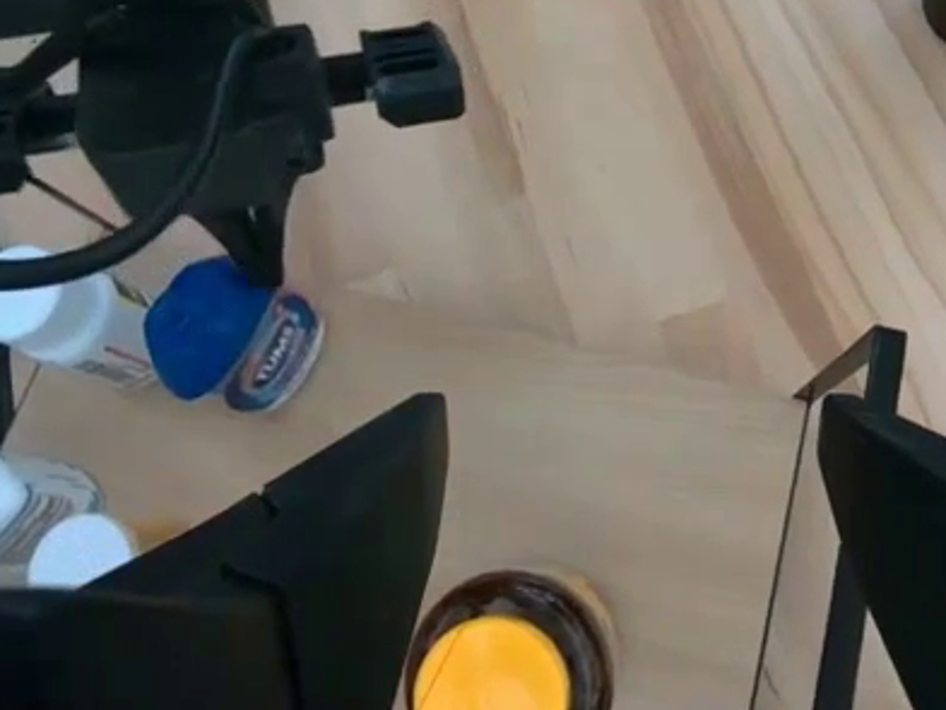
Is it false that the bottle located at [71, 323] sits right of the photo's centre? Yes.
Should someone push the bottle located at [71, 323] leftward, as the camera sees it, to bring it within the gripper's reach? No.
